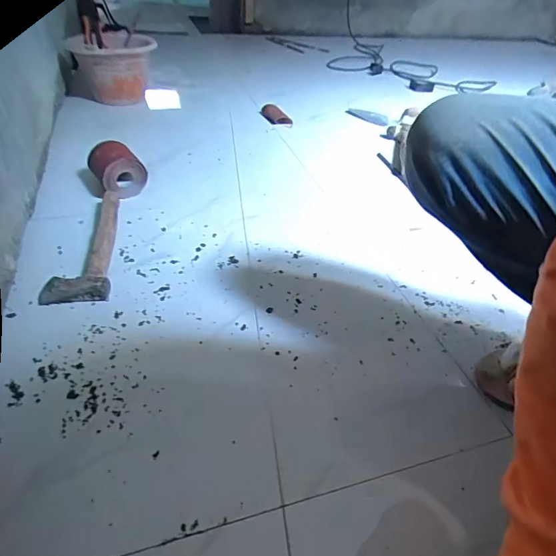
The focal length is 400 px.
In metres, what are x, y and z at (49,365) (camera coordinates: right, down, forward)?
(-0.298, 0.114, 0.520)

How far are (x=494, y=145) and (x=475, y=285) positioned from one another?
1.271ft

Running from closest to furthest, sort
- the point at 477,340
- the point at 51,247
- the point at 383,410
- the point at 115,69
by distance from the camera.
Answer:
the point at 383,410 → the point at 477,340 → the point at 51,247 → the point at 115,69

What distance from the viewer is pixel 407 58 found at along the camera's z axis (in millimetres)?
2174

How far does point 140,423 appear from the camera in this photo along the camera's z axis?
462 mm

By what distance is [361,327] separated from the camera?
1.959ft

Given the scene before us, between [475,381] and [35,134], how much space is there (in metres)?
0.959

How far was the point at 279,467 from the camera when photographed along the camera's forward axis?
0.433 metres

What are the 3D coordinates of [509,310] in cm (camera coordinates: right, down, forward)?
(37.9, 5.3, 65.3)

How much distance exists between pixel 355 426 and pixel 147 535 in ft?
0.804

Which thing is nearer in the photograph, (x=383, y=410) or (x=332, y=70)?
(x=383, y=410)

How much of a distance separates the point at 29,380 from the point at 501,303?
71.2 centimetres

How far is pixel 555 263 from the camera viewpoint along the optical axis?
268mm

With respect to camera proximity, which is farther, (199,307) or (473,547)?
(199,307)

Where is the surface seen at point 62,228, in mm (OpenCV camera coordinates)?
(-397, -92, 734)

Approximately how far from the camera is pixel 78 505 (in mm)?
395

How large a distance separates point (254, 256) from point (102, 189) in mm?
370

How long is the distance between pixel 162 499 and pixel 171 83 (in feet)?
5.280

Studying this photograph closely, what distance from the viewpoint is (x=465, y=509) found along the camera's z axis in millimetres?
410

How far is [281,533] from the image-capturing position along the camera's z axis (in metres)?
0.383

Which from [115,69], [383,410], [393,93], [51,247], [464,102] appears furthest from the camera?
[393,93]

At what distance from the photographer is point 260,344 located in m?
0.561

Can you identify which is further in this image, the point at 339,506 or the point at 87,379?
the point at 87,379
